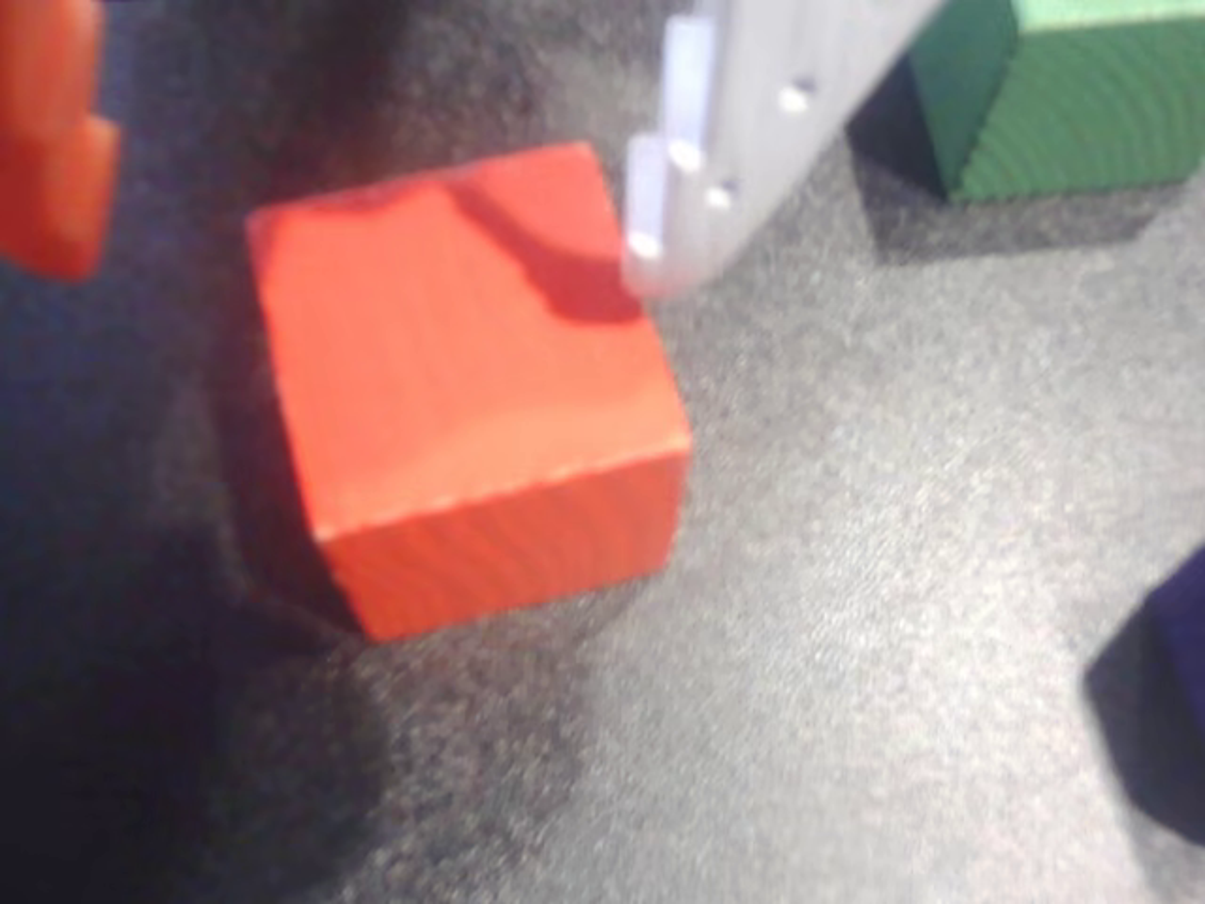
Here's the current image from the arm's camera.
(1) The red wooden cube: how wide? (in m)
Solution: Somewhere near 0.031 m.
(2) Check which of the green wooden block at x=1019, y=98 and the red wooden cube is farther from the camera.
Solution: I'd go with the green wooden block.
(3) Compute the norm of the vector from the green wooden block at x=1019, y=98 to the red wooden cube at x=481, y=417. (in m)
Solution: I'd say 0.069 m.
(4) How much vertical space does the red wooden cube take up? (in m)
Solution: It stands 0.030 m high.
